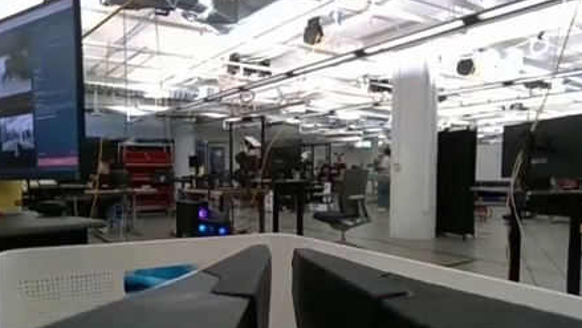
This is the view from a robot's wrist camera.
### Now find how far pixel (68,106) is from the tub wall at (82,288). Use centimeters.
roughly 70.5 centimeters

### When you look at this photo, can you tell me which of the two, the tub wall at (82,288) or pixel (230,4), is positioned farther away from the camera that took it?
pixel (230,4)

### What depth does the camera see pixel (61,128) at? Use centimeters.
roughly 97.7 centimeters

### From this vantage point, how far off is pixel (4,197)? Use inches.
roughly 45.2 inches

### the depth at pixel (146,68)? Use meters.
roughly 5.414 meters

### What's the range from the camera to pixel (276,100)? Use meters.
roughly 5.966 meters

